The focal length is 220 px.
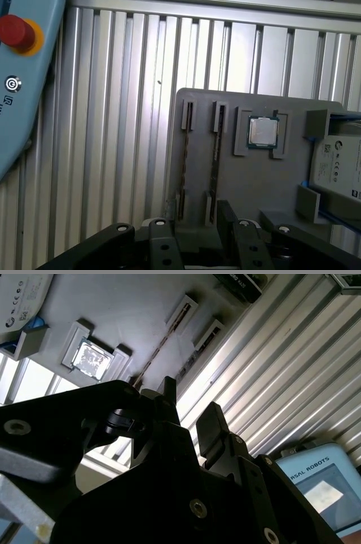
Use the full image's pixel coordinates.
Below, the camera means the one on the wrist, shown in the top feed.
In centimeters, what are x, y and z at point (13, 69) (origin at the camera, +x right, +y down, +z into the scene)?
(-17.3, -7.0, 22.8)

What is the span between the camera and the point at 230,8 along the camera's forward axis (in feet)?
0.887

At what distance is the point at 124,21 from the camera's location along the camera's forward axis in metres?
0.268

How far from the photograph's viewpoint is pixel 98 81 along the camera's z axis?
10.66 inches

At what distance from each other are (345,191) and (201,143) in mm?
154

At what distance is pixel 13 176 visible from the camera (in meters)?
0.276

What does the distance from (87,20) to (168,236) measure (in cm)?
27.4

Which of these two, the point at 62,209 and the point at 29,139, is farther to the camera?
the point at 62,209

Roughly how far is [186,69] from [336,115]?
0.174m

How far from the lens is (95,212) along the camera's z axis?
0.280 metres

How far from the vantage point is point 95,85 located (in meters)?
0.271

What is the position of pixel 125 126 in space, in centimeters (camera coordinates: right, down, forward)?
(-6.8, -1.4, 27.5)

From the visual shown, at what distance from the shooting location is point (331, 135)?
24.0 centimetres

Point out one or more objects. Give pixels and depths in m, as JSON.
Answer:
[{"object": "ram", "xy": [216, 152], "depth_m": 0.263}, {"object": "square silver processor chip", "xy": [263, 131], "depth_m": 0.260}]

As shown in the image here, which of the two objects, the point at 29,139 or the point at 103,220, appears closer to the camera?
the point at 29,139

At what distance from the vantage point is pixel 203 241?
277 millimetres

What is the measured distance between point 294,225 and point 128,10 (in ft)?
1.105
